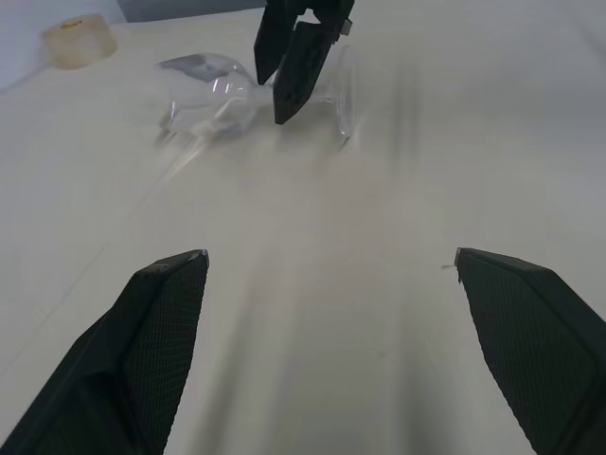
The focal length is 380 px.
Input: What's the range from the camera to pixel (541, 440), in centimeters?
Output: Estimated at 6.8 cm.
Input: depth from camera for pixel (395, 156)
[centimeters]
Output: 27.3 cm or so.
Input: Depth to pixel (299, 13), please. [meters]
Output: About 0.269 m.
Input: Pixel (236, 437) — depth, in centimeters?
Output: Looks like 15.8 cm.
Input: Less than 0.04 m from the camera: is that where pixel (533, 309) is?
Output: nope
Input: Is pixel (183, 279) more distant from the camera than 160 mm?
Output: nope
